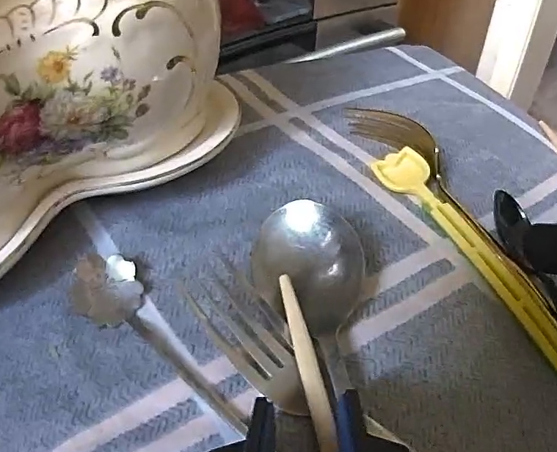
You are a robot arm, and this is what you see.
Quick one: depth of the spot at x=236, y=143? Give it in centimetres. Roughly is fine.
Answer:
approximately 23 cm
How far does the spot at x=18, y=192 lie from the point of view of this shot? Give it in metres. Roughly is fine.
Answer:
approximately 0.15 m
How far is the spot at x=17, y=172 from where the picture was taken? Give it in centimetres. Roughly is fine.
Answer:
approximately 14 cm
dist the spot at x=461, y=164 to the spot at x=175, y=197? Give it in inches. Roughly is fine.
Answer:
approximately 6 in
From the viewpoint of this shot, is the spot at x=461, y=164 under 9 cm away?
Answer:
no
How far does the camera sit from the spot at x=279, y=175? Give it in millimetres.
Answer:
approximately 207 mm
